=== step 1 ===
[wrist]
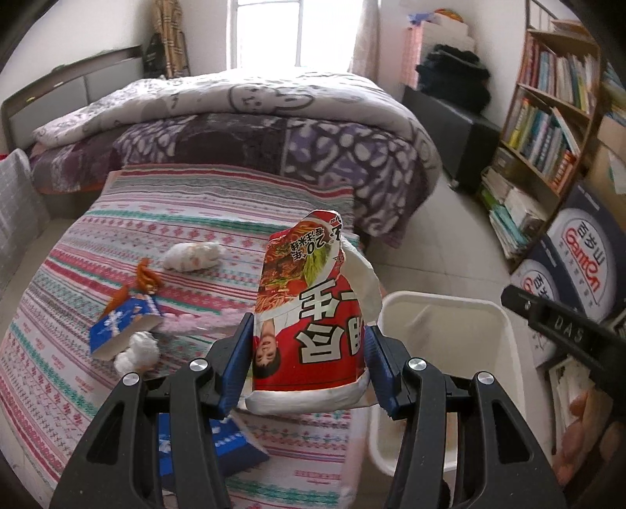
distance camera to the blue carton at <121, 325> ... 194 mm
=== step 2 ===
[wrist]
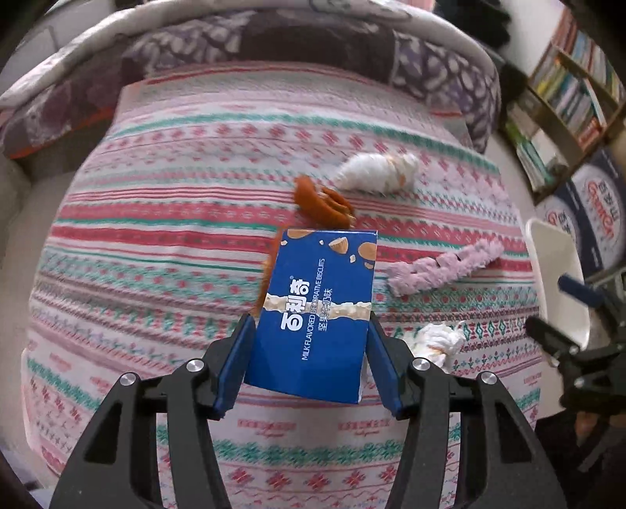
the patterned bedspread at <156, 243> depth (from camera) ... 176 mm
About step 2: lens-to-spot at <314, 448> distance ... 132 mm
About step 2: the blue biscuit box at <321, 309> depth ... 113 mm
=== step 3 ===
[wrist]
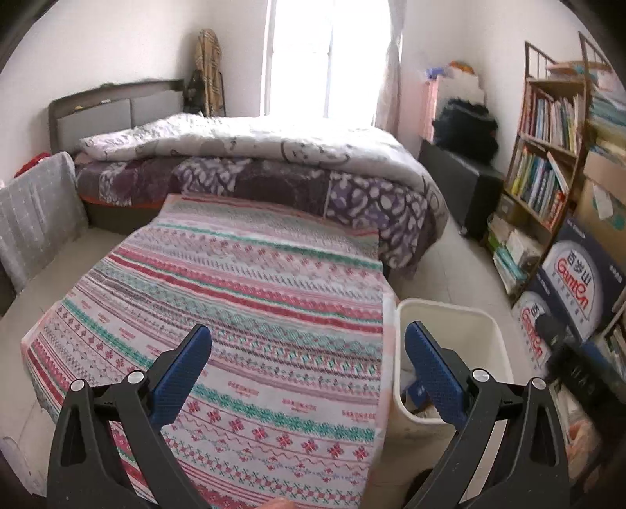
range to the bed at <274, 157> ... 683 mm
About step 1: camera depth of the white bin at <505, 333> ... 254 mm
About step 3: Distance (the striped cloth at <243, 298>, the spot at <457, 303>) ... 759 mm
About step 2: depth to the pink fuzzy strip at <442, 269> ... 180 mm
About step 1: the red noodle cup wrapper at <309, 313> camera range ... 95 mm
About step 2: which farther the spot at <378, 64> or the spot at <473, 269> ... the spot at <378, 64>
